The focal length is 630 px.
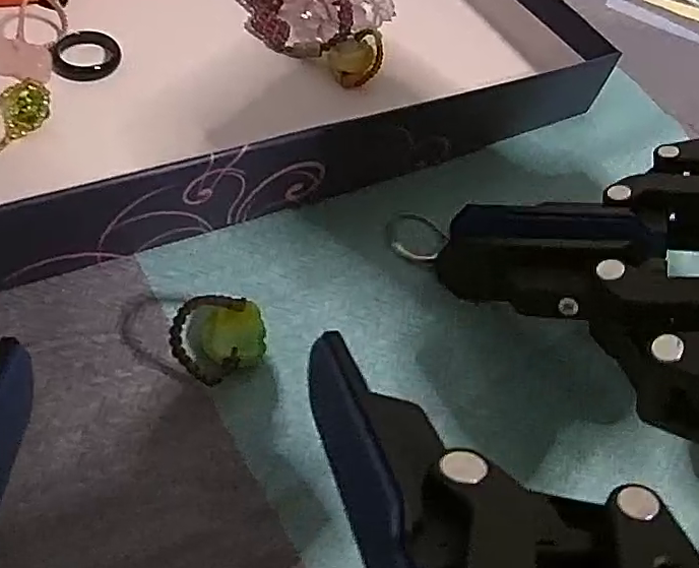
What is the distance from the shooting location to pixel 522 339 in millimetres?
172

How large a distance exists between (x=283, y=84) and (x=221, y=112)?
0.027 meters

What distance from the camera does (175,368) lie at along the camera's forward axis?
136 millimetres

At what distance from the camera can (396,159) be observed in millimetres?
181

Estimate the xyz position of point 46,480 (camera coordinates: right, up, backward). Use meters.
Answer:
(-0.059, -0.042, -0.113)

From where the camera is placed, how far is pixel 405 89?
21.7 cm

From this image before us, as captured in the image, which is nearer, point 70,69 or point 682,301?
point 682,301

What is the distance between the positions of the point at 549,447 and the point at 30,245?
0.136 meters

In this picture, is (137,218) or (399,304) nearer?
(137,218)

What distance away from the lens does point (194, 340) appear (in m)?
0.137

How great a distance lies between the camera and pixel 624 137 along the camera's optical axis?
0.817ft

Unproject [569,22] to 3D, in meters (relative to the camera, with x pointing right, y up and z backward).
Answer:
(0.099, 0.103, -0.238)

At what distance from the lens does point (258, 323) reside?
5.56 inches

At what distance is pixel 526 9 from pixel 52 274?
0.225 m

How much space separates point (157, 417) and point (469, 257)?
8.8 cm

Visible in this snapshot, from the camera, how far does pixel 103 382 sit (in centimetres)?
12.8

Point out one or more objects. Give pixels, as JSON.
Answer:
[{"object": "green bead ring", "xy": [217, 335]}]

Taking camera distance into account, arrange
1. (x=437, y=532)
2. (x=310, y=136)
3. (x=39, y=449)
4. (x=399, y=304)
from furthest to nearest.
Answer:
(x=399, y=304)
(x=310, y=136)
(x=39, y=449)
(x=437, y=532)
